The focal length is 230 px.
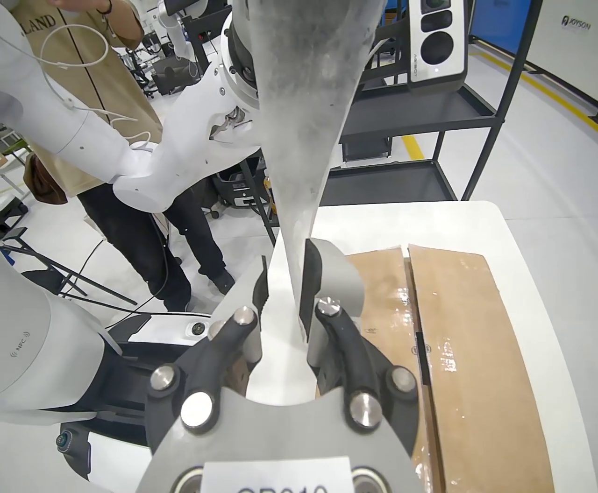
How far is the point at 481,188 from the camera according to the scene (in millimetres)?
1426

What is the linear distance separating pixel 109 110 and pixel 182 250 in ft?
3.542

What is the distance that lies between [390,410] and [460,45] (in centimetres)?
18.4

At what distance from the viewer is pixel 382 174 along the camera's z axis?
1.068m

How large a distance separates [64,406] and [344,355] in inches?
25.18

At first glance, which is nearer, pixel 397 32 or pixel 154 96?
pixel 397 32

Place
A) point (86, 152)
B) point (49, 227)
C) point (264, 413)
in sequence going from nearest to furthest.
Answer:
point (264, 413) < point (86, 152) < point (49, 227)

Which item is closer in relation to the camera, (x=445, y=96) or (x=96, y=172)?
(x=96, y=172)

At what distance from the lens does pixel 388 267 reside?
339 millimetres

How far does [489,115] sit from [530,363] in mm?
634

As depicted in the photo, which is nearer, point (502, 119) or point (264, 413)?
point (264, 413)

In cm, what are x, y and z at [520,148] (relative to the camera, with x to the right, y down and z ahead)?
(178.2, -77.5, 158.8)

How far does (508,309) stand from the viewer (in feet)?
1.361

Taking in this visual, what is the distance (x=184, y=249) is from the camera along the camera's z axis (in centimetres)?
155.3

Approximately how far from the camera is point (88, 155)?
0.356m

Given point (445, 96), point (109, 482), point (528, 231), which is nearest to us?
point (109, 482)

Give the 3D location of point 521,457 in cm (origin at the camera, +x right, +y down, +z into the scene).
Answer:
(22.1, 19.9, 18.6)

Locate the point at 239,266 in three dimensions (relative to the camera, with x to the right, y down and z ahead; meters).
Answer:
(-0.319, 0.124, 1.374)

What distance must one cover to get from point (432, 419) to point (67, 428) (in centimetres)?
90.5

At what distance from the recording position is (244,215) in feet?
5.443

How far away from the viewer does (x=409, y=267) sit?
0.353 metres

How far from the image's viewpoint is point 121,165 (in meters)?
0.394

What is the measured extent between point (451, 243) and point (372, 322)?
1.238 ft
